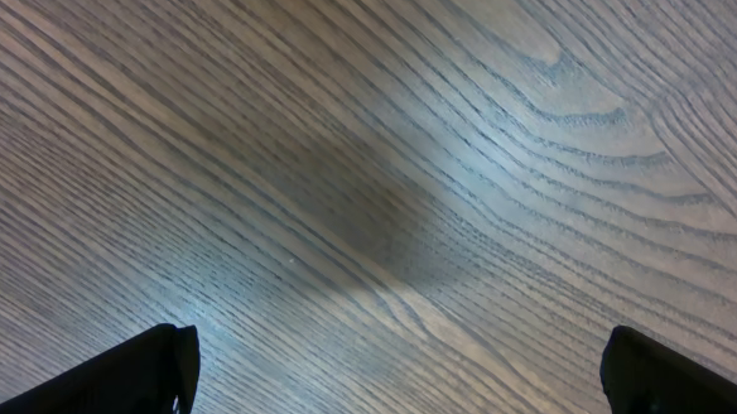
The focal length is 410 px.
- What's the camera's distance to the spot at pixel [669, 171], in cm?
- approx. 18.4 centimeters
- Roughly how far is the spot at pixel [596, 149] from the spot at pixel [669, 171] in the actual scene, in cm?
- approx. 3.8 centimeters
- Who's farther from the camera here, the spot at pixel [135, 343] or the spot at pixel [596, 149]?
- the spot at pixel [596, 149]
- does the camera sit more than 49 centimeters from the spot at pixel [347, 391]
Answer yes or no.
- no
